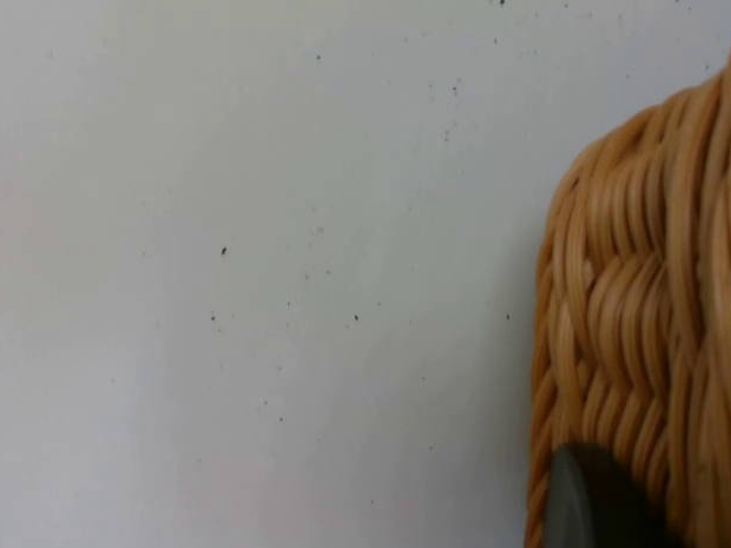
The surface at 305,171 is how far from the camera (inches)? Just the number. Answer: 5.9
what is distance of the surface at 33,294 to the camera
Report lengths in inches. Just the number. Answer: 5.2
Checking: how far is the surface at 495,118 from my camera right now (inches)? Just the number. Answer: 6.6
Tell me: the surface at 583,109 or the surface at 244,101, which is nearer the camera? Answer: surface at 244,101
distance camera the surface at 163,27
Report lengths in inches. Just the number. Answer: 5.4
